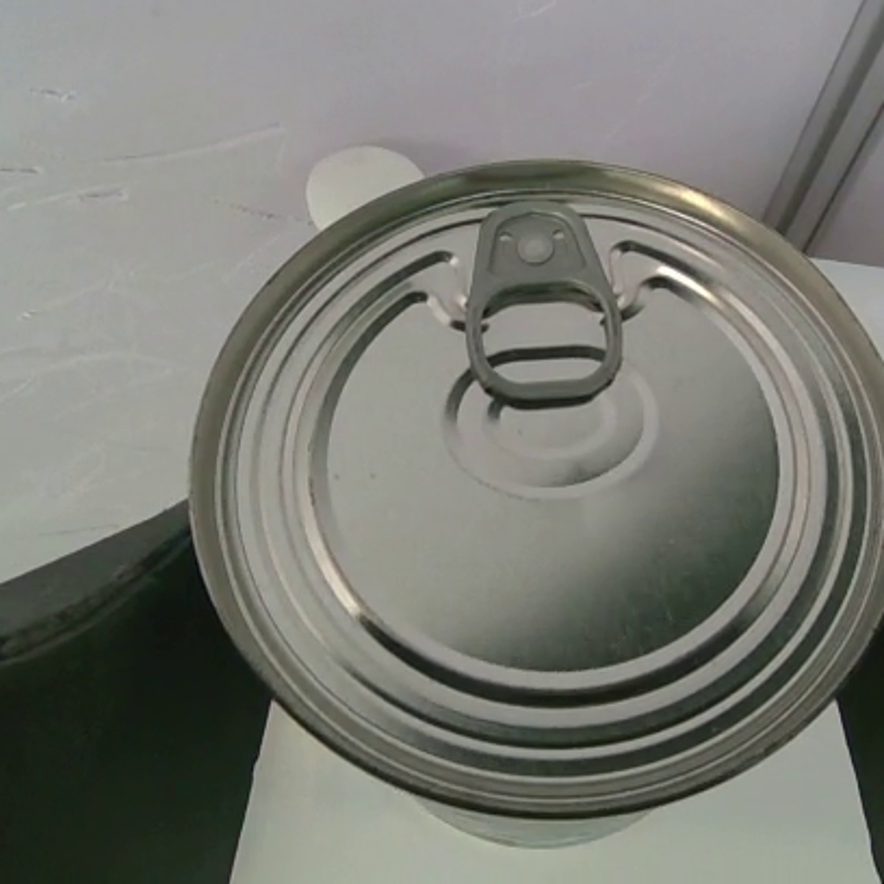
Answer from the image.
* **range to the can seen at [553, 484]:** 9.7cm
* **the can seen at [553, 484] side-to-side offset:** 0.1cm to the right
